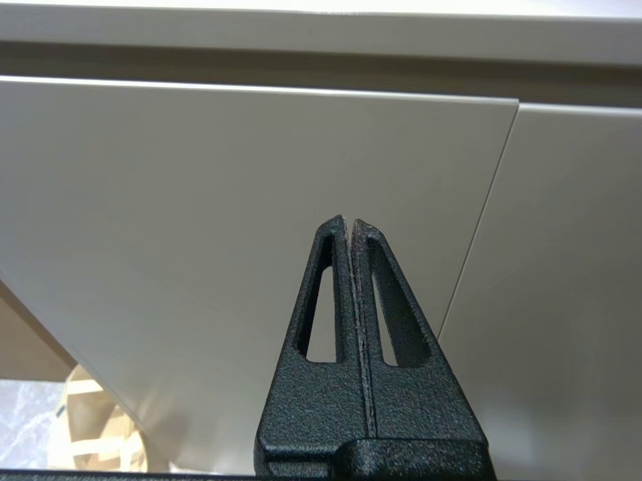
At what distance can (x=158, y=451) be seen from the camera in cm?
99.5

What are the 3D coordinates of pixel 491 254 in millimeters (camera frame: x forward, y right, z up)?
(378, 147, -13)

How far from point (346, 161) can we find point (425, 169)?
0.06 metres

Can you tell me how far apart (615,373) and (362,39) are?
0.47 meters

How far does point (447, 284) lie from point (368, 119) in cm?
19.5

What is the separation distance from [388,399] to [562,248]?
34.1 cm

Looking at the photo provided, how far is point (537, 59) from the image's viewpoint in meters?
0.26

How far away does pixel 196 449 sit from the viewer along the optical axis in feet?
3.24

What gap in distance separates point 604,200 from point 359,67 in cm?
20.3

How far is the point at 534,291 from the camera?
0.41 meters

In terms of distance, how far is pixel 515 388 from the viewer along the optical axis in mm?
552

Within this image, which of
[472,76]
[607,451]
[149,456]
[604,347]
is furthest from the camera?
[149,456]

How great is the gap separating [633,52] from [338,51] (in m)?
0.17

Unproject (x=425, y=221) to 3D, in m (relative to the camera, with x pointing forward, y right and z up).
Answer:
(0.363, 0.087, 0.016)

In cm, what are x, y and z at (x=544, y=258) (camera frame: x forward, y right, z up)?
(37.2, 19.1, -1.5)

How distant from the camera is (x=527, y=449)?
0.63m

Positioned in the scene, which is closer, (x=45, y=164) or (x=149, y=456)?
(x=45, y=164)

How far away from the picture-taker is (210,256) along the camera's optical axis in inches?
17.64

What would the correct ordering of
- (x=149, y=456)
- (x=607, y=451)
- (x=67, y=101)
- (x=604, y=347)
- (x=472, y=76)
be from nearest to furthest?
(x=472, y=76), (x=67, y=101), (x=604, y=347), (x=607, y=451), (x=149, y=456)

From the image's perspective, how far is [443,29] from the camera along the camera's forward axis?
254mm

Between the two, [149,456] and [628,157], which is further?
[149,456]

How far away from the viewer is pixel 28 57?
315mm

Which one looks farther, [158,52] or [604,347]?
[604,347]
